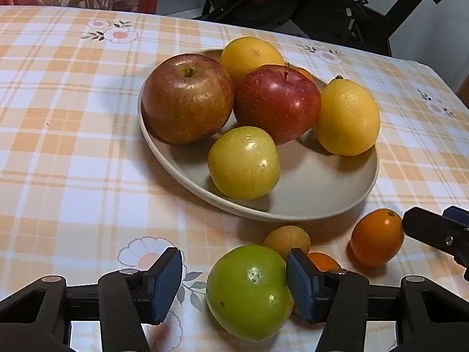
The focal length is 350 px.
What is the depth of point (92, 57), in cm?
31.9
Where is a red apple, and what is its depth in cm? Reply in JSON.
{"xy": [188, 92], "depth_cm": 22.2}
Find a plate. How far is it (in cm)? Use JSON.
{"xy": [319, 184], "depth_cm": 27.0}
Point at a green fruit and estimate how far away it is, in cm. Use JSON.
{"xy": [248, 297], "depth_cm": 14.6}
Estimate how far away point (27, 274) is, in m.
0.17
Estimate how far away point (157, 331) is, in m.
0.17
